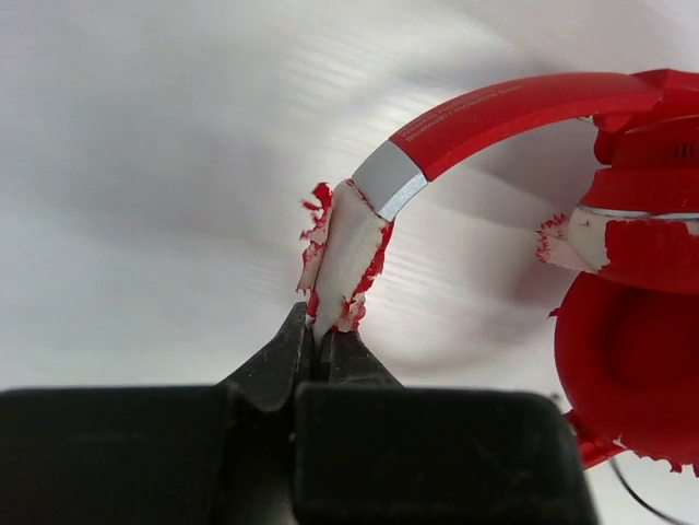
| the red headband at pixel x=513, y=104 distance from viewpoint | 10 cm. |
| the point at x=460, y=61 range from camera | 18 cm. |
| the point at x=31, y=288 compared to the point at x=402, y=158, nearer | The point at x=402, y=158. |
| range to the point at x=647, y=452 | 14 cm. |
